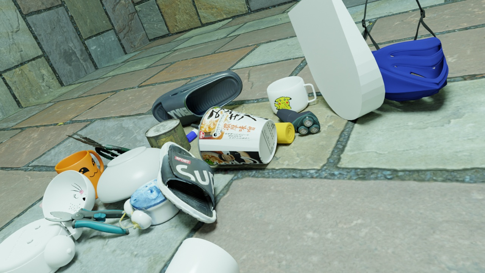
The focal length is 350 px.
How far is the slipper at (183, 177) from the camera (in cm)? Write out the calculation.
Edges: (165, 143), (214, 222)
Actual size across the line of sight ≈ 17.0 cm
Apparent size = sqrt((214 - 165)^2 + (222 - 143)^2) = 93 px
Depth = focal length * actual size / apparent size = 350 * 17.0 / 93 = 64.0 cm
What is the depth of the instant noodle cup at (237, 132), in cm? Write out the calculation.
Edges: (198, 135), (277, 135)
Actual size across the line of sight ≈ 15.7 cm
Apparent size = 277 - 198 = 79 px
Depth = focal length * actual size / apparent size = 350 * 15.7 / 79 = 69.6 cm
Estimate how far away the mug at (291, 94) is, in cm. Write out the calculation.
Edges: (267, 94), (316, 94)
Actual size across the line of sight ≈ 12.0 cm
Apparent size = 316 - 267 = 49 px
Depth = focal length * actual size / apparent size = 350 * 12.0 / 49 = 85.7 cm
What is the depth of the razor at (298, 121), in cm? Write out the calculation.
Edges: (278, 117), (319, 121)
Actual size across the line of sight ≈ 8.9 cm
Apparent size = sqrt((319 - 278)^2 + (121 - 117)^2) = 41 px
Depth = focal length * actual size / apparent size = 350 * 8.9 / 41 = 76.0 cm
